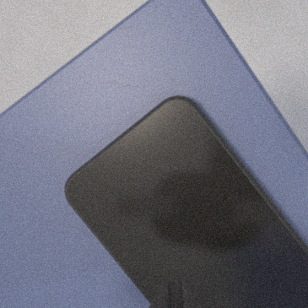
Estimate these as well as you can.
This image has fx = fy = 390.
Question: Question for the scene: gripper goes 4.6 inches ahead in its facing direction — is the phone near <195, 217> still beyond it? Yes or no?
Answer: no

